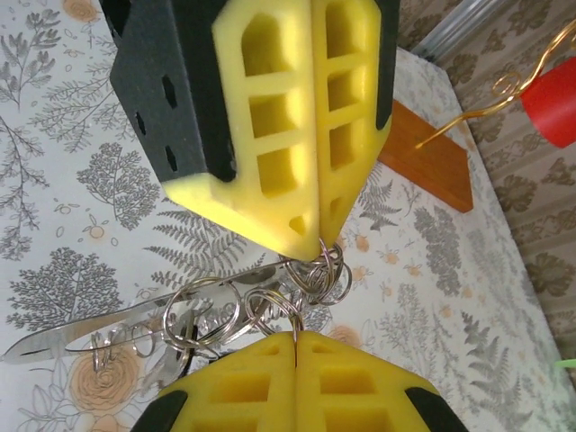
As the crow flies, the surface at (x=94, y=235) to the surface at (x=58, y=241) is 2 centimetres.
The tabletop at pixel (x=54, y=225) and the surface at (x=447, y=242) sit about 44 centimetres from each other.
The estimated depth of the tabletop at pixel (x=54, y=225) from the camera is 24 centimetres.
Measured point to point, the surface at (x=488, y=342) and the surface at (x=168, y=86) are 49 centimetres apart.
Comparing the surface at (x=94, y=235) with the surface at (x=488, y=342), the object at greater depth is the surface at (x=488, y=342).
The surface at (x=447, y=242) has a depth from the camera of 47 centimetres.
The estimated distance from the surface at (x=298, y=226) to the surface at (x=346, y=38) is 4 centimetres.
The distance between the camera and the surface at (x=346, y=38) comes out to 8 centimetres.
